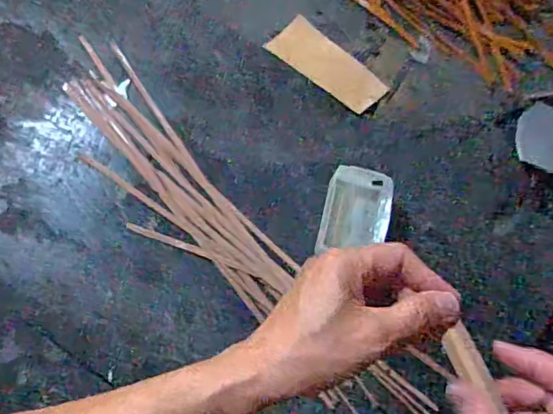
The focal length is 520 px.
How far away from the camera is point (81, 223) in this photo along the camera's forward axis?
59.0 centimetres

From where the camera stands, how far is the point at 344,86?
675 millimetres

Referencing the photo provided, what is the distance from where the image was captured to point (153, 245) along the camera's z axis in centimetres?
59.1

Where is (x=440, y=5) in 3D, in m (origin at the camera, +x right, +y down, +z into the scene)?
(0.220, -0.276, 0.741)

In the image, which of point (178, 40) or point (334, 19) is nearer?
point (178, 40)

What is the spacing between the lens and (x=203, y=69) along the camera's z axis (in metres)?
0.655

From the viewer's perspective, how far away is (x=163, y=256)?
0.588 meters

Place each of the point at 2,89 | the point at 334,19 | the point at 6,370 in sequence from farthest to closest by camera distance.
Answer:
the point at 334,19, the point at 2,89, the point at 6,370

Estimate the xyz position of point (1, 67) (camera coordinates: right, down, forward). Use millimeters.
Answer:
(-346, -176, 609)

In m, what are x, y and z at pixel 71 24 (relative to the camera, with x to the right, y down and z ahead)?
(-0.268, -0.238, 0.641)

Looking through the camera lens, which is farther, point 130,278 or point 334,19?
point 334,19

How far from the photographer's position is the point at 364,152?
2.026 feet

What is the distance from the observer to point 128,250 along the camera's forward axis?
59.0 cm

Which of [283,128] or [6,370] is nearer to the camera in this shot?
[6,370]

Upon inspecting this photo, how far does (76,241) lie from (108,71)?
219mm

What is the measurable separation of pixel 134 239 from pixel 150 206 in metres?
0.042

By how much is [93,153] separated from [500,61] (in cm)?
53.7

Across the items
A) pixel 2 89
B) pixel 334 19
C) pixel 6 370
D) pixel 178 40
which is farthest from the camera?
pixel 334 19

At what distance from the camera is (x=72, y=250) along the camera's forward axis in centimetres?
58.5

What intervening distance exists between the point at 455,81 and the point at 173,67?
0.370m

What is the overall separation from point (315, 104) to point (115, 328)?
0.357 metres

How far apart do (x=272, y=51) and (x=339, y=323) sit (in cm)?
45.5

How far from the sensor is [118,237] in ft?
1.943
